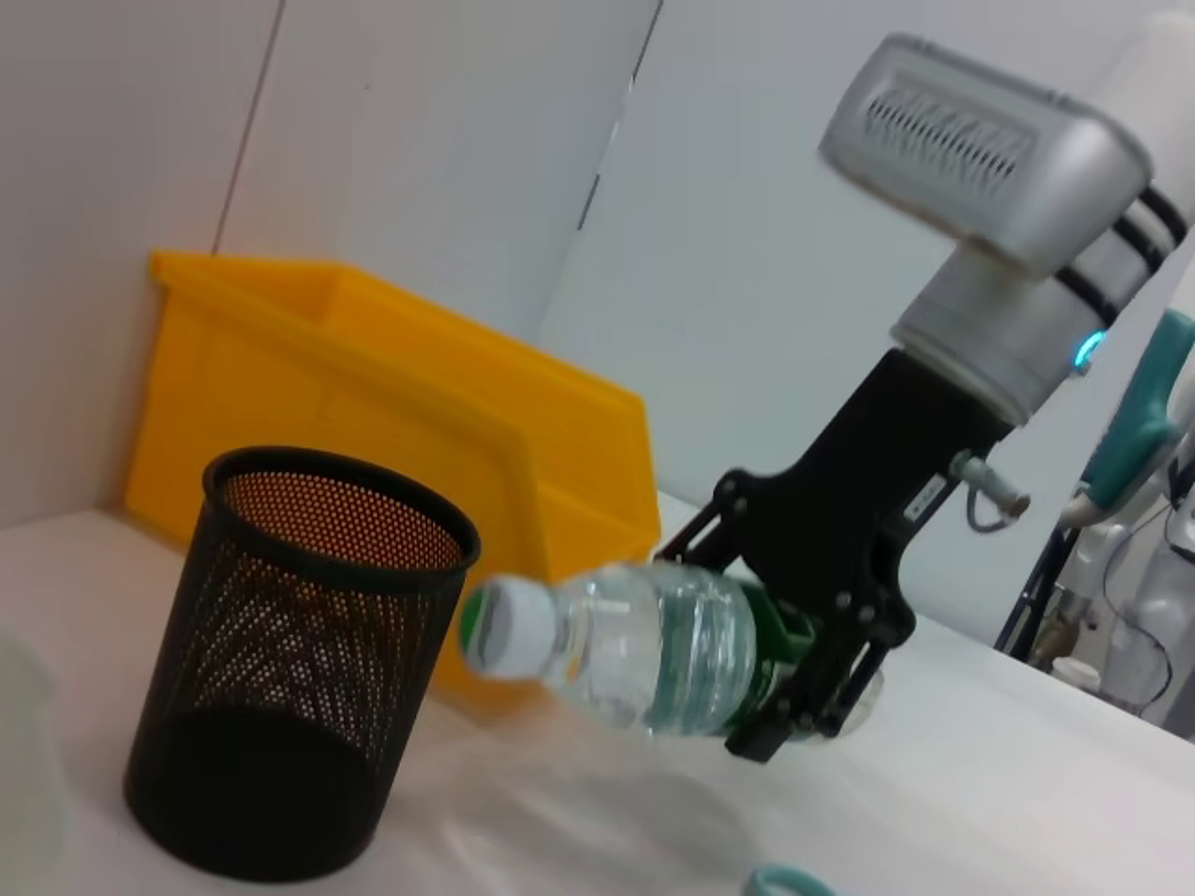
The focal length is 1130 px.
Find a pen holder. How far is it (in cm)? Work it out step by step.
Position in the image: (299, 672)
Edge pixels: (164, 635), (421, 702)
Span in pixels = sqrt((421 - 164)^2 + (702 - 635)^2) = 266 px
Real span ≈ 7.6 cm
Depth = focal length * real span / span in pixels = 1130 * 7.6 / 266 = 32.3 cm
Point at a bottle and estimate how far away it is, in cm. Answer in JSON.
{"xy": [624, 644], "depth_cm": 37.9}
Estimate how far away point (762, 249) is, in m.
0.830
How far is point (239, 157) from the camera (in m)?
0.505
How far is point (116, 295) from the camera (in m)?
0.473
